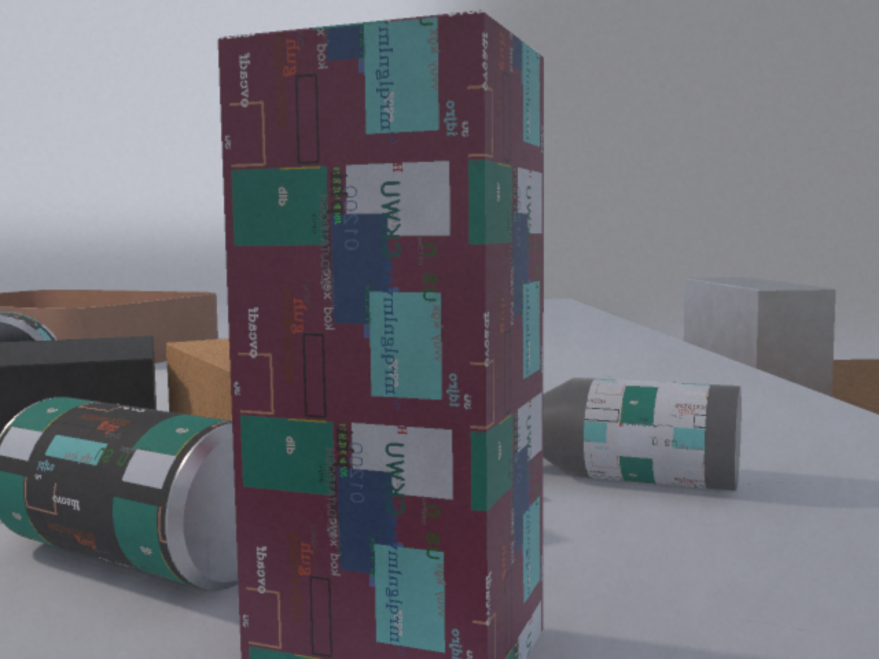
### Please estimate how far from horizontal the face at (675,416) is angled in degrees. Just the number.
59

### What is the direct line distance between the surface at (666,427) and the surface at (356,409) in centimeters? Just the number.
25.5

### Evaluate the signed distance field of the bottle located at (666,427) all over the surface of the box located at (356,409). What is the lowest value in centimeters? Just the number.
17.5

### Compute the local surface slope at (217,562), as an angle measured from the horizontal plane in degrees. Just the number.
90

